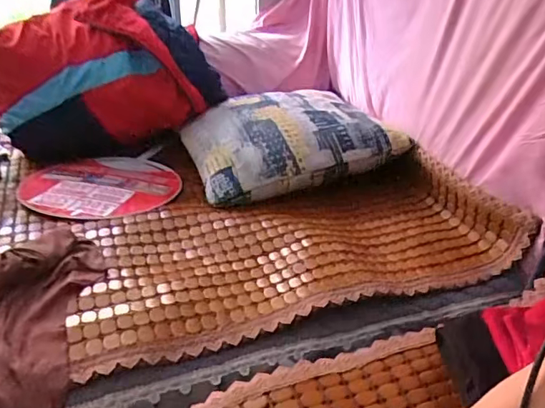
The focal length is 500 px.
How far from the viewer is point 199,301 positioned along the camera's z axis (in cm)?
70.2

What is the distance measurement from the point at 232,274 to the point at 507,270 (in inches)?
17.15

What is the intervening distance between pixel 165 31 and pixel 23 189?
1.442 ft

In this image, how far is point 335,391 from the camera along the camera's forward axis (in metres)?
0.55

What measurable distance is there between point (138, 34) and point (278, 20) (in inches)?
18.08

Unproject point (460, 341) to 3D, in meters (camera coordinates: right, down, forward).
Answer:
(0.224, 0.165, 0.563)

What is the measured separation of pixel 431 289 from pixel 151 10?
0.84 meters

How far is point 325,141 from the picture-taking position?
97.8 cm

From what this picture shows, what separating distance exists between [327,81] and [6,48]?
0.67 meters

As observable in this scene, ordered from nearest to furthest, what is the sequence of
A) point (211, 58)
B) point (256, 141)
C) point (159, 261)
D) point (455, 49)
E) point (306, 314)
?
point (306, 314) → point (159, 261) → point (455, 49) → point (256, 141) → point (211, 58)

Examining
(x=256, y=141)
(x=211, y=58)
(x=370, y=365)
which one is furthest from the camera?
(x=211, y=58)

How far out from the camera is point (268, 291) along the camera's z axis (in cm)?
71.7

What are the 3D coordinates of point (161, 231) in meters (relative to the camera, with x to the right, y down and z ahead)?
(-0.174, 0.046, 0.862)

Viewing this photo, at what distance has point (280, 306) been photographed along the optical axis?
682 mm

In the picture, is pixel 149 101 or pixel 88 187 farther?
pixel 149 101

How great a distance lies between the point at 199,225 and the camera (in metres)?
0.87

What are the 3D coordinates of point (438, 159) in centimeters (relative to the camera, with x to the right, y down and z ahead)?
(32.2, -8.6, 92.8)

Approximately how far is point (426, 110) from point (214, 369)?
668 millimetres

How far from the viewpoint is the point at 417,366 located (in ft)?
1.88

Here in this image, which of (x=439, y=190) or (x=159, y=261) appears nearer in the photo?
(x=159, y=261)

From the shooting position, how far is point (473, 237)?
837mm

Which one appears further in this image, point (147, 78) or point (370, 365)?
point (147, 78)

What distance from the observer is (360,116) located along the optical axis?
106.3 centimetres
